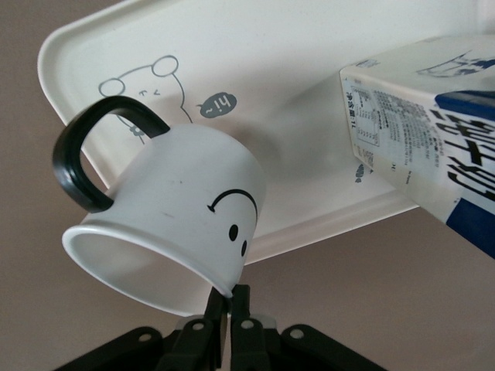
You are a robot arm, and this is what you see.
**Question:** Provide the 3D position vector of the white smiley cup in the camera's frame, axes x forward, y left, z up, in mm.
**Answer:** [124, 35, -20]

